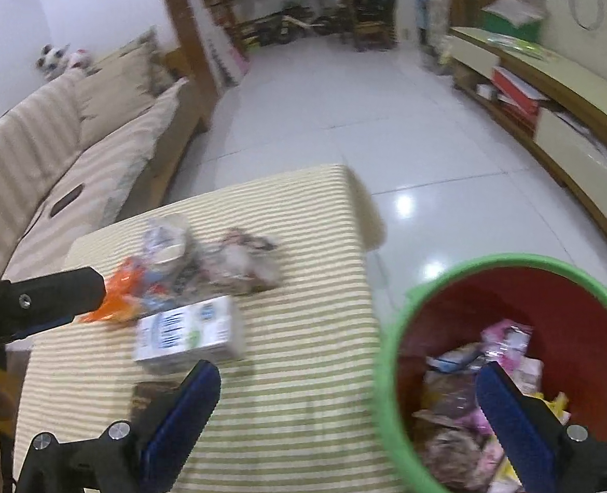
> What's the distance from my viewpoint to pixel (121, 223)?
51.8 cm
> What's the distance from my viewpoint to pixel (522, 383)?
27.8 cm
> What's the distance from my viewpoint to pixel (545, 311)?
26.4 cm
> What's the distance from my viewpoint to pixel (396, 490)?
17.7 cm
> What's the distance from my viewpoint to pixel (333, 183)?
43.3 cm
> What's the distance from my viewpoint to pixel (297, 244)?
37.1 cm
